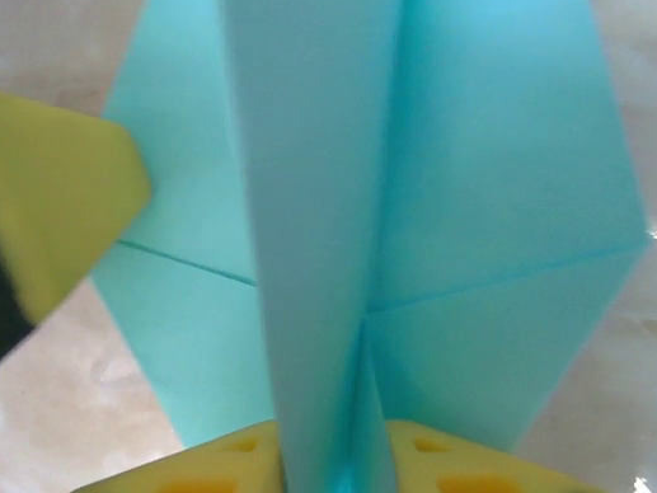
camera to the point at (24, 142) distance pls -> 6.8 cm
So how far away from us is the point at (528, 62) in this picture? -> 9.0 cm
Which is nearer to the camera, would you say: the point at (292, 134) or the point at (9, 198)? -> The point at (9, 198)
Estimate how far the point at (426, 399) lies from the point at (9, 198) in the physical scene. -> 8.2 cm
